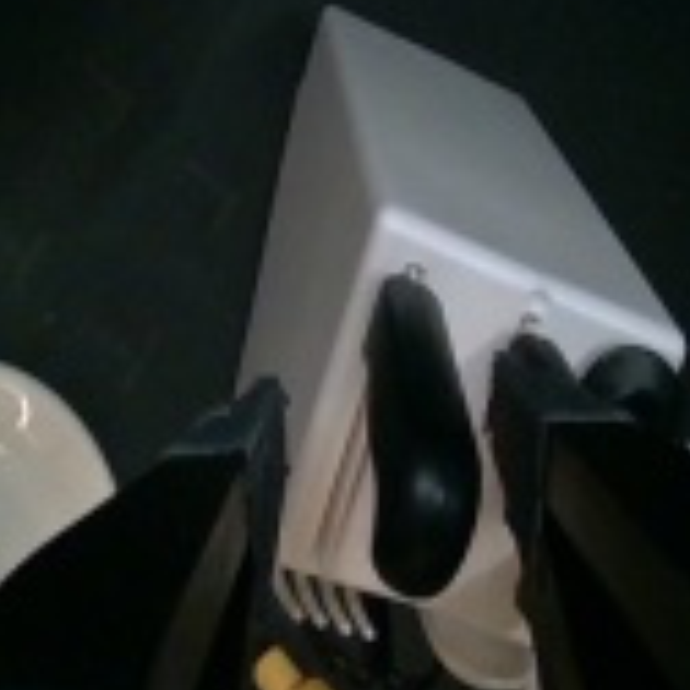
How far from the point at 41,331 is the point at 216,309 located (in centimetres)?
5.5

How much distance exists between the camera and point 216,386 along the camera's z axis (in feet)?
0.936

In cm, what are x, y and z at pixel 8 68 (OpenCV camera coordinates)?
(-10.8, -6.6, 27.2)

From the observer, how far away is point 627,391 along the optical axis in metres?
0.164

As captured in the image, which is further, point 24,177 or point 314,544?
point 24,177

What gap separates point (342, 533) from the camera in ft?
0.615

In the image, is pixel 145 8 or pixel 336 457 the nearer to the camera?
pixel 336 457

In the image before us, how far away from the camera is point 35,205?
27.3 centimetres

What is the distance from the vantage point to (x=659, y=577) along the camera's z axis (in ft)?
0.288

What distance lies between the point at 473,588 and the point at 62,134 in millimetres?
174

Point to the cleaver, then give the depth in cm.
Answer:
(424,462), 13.1 cm

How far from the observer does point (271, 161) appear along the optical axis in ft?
0.964

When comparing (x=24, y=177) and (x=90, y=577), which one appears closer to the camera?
(x=90, y=577)

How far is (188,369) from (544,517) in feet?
0.578

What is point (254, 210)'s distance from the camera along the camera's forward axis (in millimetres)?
291

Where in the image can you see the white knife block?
[468, 221]

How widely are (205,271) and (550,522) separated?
7.16 inches

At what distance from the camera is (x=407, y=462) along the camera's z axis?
13.1 centimetres

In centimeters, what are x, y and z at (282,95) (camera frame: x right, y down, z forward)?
(-2.2, -6.5, 29.6)
